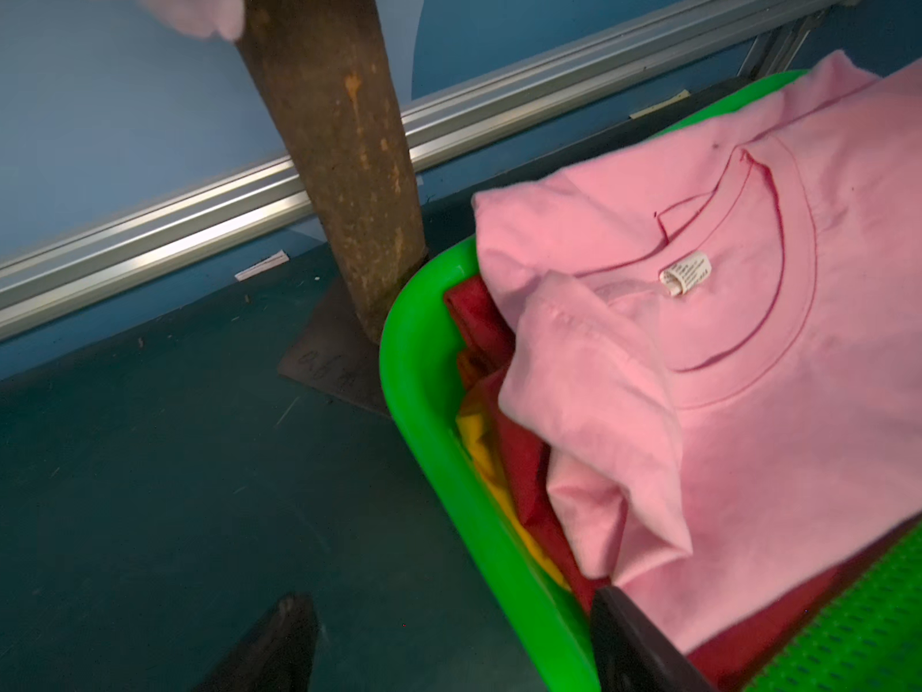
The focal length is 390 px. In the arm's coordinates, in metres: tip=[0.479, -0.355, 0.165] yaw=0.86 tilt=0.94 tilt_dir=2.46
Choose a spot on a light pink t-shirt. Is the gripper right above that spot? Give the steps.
Light pink t-shirt: pixel (762, 414)
Going straight down, the gripper lands at: (466, 573)
Error right in the picture ≈ 0.157 m
Error up in the picture ≈ 0.069 m
Picture right, in the arm's axes = (cos(yaw), sin(yaw)) = (cos(0.86), sin(0.86)) = (0.652, 0.758)
Picture up, in the arm's axes = (-sin(yaw), cos(yaw)) = (-0.758, 0.652)
Move = error right × picture right + error up × picture up = 0.157 × (0.652, 0.758) + 0.069 × (-0.758, 0.652) = (0.050, 0.164) m
Target = tip + move = (0.479, -0.355) + (0.050, 0.164) = (0.529, -0.191) m
Distance to move = √(0.050² + 0.164²) = 0.171 m
Lined up (within 0.02 m)? 0.171 ≥ 0.02, so no
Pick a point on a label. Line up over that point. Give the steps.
Label: pixel (686, 275)
Going straight down, the gripper lands at: (466, 573)
Error right in the picture ≈ 0.128 m
Error up in the picture ≈ 0.139 m
Picture right, in the arm's axes = (cos(yaw), sin(yaw)) = (cos(0.86), sin(0.86)) = (0.652, 0.758)
Picture up, in the arm's axes = (-sin(yaw), cos(yaw)) = (-0.758, 0.652)
Move = error right × picture right + error up × picture up = 0.128 × (0.652, 0.758) + 0.139 × (-0.758, 0.652) = (-0.022, 0.188) m
Target = tip + move = (0.479, -0.355) + (-0.022, 0.188) = (0.457, -0.167) m
Distance to move = √((-0.022)² + 0.188²) = 0.189 m
Lined up already (within 0.02 m)? 0.189 ≥ 0.02, so no
